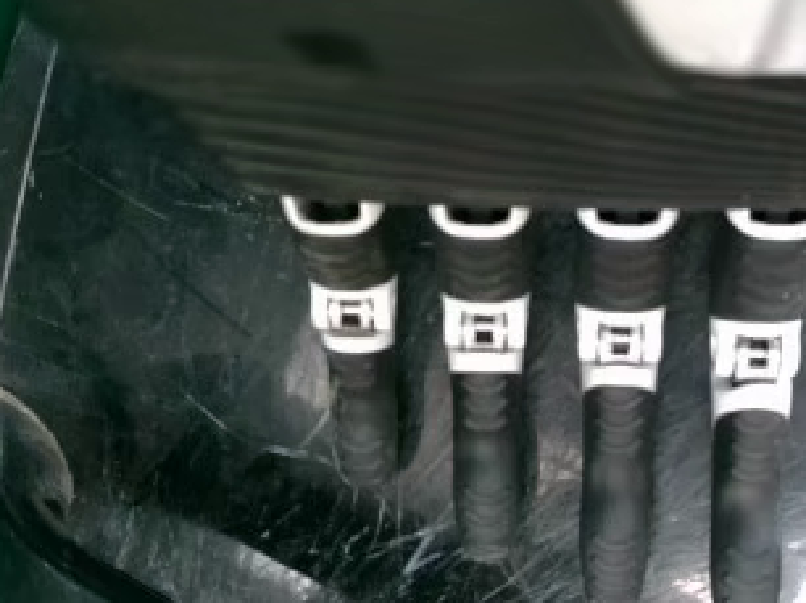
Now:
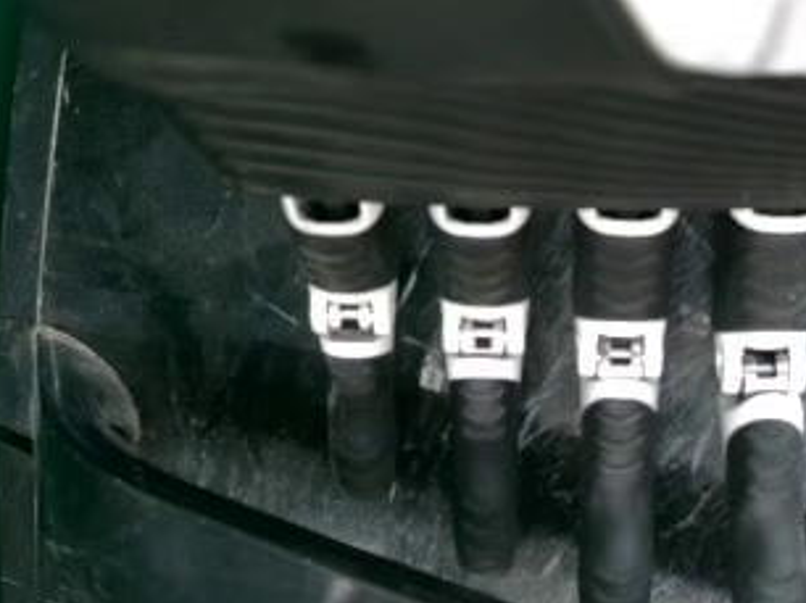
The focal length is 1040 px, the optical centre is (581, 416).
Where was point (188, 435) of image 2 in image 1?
[116, 506]
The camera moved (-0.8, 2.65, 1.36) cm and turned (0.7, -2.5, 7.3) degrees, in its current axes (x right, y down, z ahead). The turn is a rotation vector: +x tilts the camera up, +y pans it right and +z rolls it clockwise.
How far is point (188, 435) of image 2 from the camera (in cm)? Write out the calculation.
In image 1: (116, 506)
Lens distortion: too large to triangulate
Depth ≈ 16.9 cm
